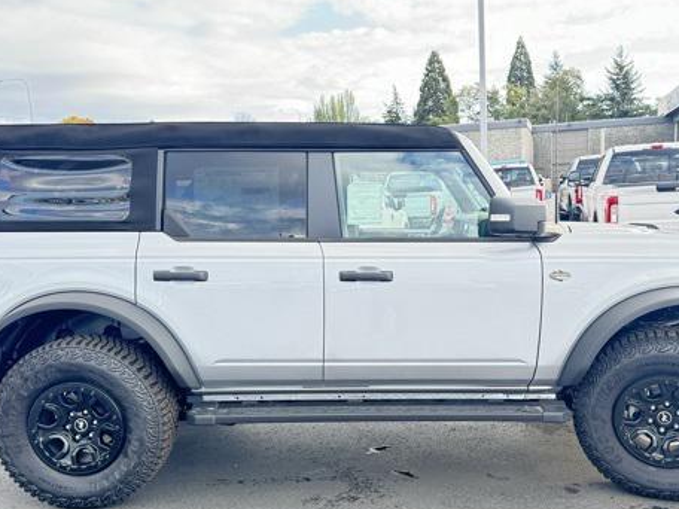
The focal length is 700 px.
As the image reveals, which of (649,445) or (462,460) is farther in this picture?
(462,460)

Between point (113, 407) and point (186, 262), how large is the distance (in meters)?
0.84

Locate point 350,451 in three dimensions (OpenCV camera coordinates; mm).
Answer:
(71, 1255, 4384)

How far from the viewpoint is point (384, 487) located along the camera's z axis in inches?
151

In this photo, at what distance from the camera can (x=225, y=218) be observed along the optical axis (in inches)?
146

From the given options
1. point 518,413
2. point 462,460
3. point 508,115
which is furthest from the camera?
point 508,115

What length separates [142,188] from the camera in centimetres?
373

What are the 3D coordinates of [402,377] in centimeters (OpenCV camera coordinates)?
(33, 64, 361)

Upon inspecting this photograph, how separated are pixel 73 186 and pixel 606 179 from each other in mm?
9367

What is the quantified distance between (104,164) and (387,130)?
151cm

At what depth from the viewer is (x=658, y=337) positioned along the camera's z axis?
3.51 metres

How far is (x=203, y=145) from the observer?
3753 mm

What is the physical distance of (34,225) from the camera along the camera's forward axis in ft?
12.2

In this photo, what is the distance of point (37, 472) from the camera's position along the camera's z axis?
12.0 ft

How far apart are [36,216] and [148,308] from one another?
0.78 metres

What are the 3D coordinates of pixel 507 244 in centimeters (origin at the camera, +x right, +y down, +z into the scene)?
(86, -5, 355)

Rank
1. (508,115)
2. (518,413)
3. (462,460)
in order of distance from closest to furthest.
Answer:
(518,413)
(462,460)
(508,115)

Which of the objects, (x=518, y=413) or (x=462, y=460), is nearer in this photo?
(x=518, y=413)

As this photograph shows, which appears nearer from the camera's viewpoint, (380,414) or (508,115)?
(380,414)

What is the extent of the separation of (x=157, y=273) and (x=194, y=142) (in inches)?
28.5

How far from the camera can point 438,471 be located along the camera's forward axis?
403 cm

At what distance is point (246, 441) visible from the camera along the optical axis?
464 centimetres

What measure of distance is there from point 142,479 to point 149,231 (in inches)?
51.3
